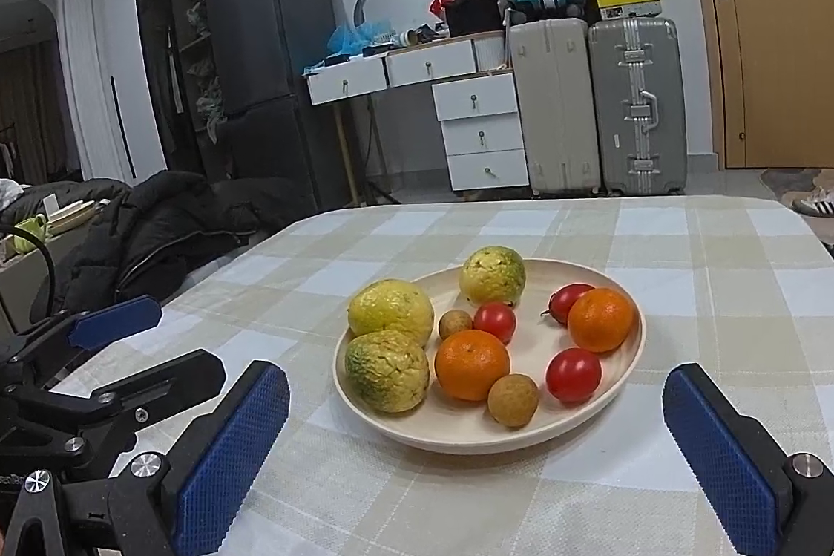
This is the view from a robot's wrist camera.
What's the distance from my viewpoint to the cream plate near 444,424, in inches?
About 9.5in from the camera.
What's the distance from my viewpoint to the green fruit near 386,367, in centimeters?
Close to 23.6cm.
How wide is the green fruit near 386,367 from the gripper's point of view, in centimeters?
4.6cm or so.
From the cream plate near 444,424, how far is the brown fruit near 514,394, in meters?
It's about 0.048m.
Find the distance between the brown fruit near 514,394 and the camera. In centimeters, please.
About 22.4cm from the camera.
